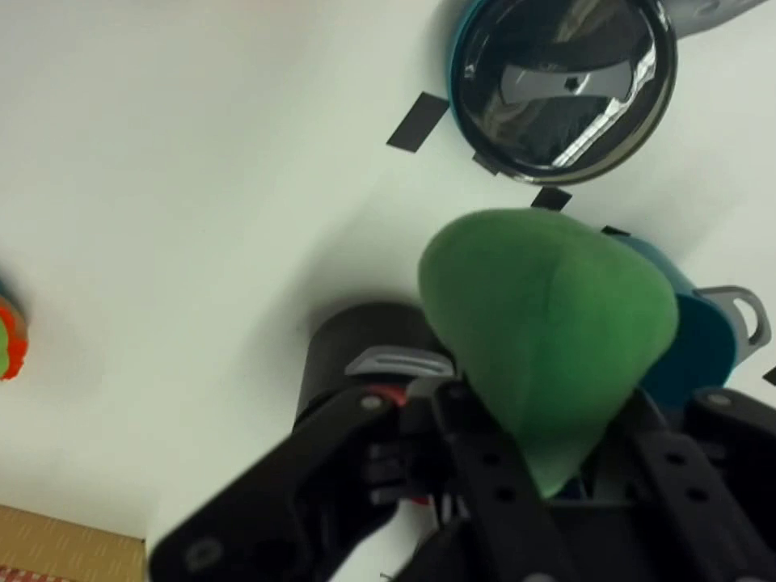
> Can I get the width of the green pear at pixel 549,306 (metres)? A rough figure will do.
~0.05 m.
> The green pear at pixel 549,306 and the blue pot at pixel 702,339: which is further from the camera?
The blue pot.
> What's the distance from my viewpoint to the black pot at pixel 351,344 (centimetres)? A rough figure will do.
~35 cm.
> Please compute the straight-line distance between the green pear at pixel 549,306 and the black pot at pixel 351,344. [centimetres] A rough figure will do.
~24 cm.
